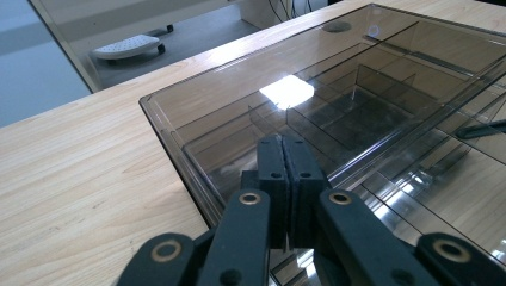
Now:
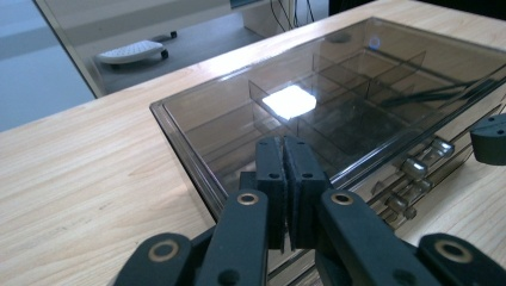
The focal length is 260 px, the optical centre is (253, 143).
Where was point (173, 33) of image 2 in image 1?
[169, 27]
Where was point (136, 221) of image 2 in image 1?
[130, 219]
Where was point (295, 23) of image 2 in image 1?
[292, 14]
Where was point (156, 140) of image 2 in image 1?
[150, 136]
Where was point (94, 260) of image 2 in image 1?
[88, 260]
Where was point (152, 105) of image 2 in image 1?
[141, 99]
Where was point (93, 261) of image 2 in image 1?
[87, 261]
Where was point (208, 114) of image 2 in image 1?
[201, 108]
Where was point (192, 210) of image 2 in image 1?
[188, 207]
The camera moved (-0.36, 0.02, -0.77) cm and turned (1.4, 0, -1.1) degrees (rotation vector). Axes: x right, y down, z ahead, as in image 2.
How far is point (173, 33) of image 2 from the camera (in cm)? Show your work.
In image 1: (169, 27)
Lens distortion: small
Corrected for the turn = (169, 27) rotated by (-1.4, 0, 1.1) degrees = (172, 33)
Disparity in x = 172 − 173 = -1 px, too small to triangulate
Estimated depth ≈ 199.5 cm
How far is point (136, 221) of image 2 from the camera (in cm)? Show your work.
In image 1: (130, 219)
Lens distortion: small
Corrected for the turn = (130, 219) rotated by (-1.4, 0, 1.1) degrees = (128, 224)
Disparity in x = 128 − 136 = -8 px, too small to triangulate
Estimated depth ≈ 23.2 cm
